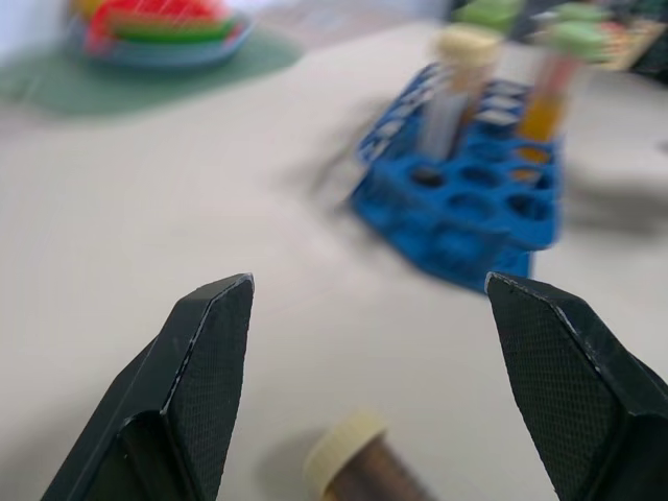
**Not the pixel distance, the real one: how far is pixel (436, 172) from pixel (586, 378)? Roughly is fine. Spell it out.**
Twenty-one centimetres

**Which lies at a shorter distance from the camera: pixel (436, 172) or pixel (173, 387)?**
Pixel (173, 387)

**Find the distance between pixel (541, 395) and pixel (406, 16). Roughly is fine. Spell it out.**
Ninety-six centimetres

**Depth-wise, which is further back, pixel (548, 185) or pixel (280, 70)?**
Pixel (280, 70)

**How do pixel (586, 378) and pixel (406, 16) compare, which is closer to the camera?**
Pixel (586, 378)

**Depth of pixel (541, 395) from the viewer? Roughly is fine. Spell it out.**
Eight centimetres

